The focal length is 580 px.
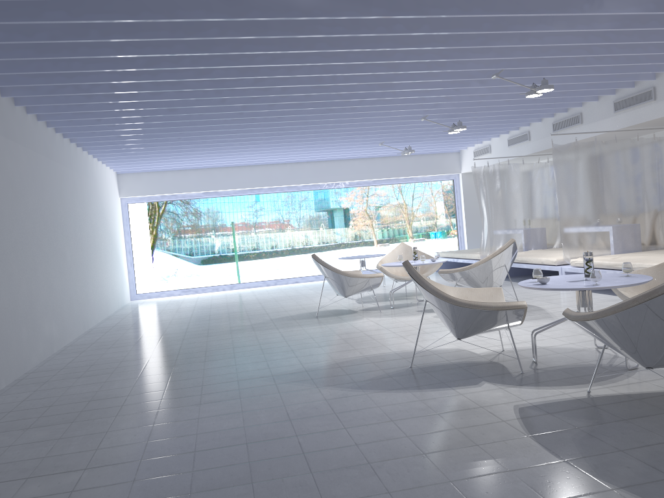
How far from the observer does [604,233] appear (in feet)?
24.3

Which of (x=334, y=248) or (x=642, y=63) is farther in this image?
(x=334, y=248)

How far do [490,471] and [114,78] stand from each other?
4362mm

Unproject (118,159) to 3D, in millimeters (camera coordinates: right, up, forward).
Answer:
(-3452, 1451, 9290)

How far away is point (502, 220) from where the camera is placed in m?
9.49

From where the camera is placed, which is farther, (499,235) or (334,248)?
(334,248)

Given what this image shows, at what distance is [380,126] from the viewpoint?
8.33 meters

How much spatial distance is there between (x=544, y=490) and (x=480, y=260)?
422 cm

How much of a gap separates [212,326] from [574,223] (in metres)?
4.71

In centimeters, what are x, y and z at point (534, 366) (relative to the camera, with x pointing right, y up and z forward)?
(134, -77, 381)

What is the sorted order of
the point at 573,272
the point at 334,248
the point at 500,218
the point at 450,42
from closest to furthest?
the point at 450,42
the point at 573,272
the point at 500,218
the point at 334,248

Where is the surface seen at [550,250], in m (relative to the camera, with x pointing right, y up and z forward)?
(3.42, -0.03, 9.01)

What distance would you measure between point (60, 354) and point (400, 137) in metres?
6.09

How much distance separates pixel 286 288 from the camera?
10.8 m

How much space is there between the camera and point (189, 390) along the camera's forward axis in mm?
3976

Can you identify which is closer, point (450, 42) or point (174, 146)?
point (450, 42)

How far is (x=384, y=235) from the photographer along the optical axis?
1387cm

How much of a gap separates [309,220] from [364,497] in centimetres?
1149

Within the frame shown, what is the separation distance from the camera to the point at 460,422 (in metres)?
2.87

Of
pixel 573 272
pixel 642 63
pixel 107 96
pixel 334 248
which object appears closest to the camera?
pixel 107 96

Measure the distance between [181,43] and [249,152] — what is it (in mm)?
5655

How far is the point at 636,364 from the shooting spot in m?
3.63

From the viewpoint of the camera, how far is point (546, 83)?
19.1 feet
